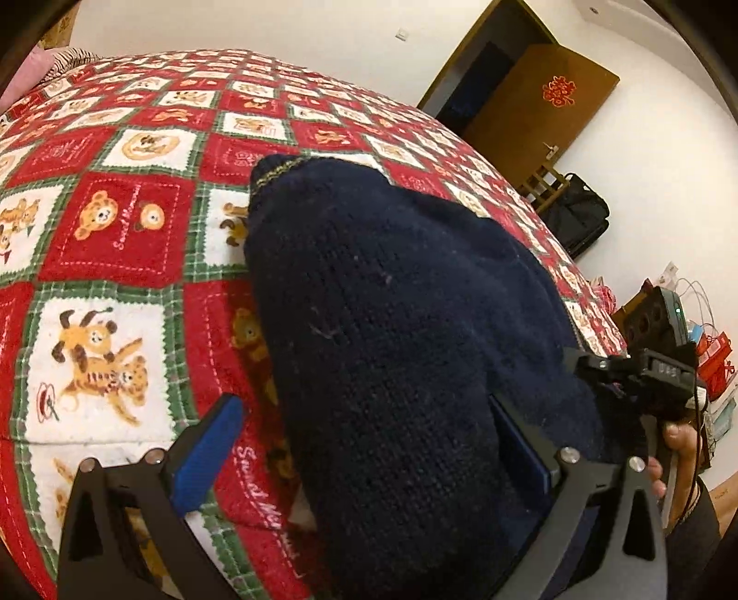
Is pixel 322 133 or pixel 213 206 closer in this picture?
pixel 213 206

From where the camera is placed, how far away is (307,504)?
0.090 meters

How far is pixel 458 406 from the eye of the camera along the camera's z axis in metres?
0.078

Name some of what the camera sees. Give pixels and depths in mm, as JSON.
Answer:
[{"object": "brown door", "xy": [539, 110], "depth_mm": 1551}, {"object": "small navy knit sweater", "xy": [392, 323], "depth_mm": 83}, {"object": "black bag", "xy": [576, 213], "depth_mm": 1490}]

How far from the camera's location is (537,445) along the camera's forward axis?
0.220 ft

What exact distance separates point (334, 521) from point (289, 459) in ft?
0.127

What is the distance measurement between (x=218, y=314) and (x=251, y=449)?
0.212 feet

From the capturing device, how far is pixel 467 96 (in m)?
2.812

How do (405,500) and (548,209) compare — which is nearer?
(405,500)

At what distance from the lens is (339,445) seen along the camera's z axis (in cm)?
7.3

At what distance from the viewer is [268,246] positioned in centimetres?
10.4

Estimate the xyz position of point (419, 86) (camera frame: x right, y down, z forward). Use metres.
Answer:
(0.448, -1.738, 1.590)

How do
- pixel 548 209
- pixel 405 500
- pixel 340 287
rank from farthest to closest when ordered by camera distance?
pixel 548 209 > pixel 340 287 > pixel 405 500

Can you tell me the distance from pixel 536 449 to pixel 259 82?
0.629 meters

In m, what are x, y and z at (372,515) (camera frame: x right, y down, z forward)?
(0.003, 0.055, 0.063)

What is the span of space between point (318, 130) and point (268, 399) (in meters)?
0.331

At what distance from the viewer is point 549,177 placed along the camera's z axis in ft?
5.602

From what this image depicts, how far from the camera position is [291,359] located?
0.088 m
